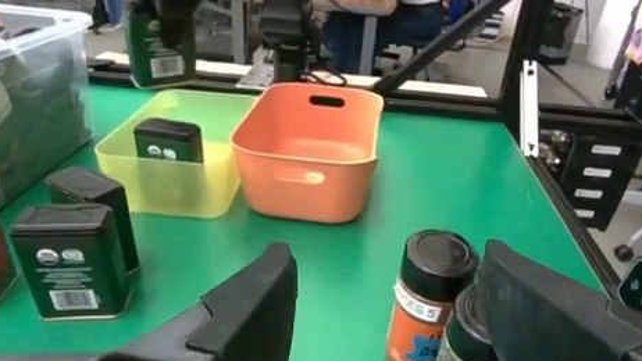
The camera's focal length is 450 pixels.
**Seen from the wrist camera, if the gripper carried a box over to the dark-lidded jar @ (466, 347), which way would the gripper move, left or right?**
Right

**Which edge of the image, right or left, is the dark lid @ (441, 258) closer to than the gripper is?**
Right

**Which side of the photo, top or bottom, should a crop start from so that the dark lid disappears before the dark-lidded jar?**
Top

**To set a sponge in the opposite half of the image from the dark lid, should the robot put it in the left or right half?**
Left

